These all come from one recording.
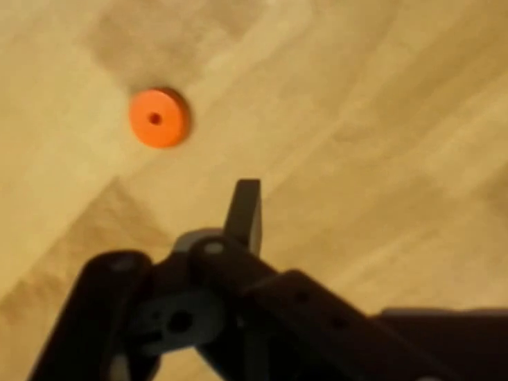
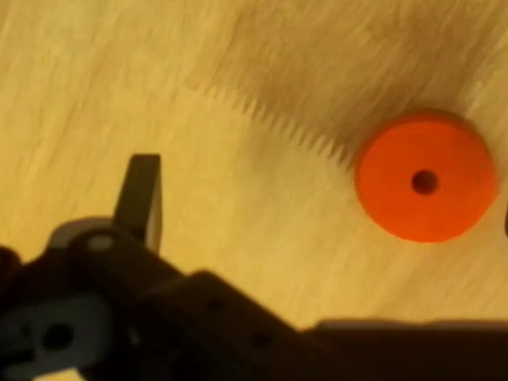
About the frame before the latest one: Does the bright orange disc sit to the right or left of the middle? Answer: Left.
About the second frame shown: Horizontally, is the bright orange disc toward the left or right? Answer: Right.
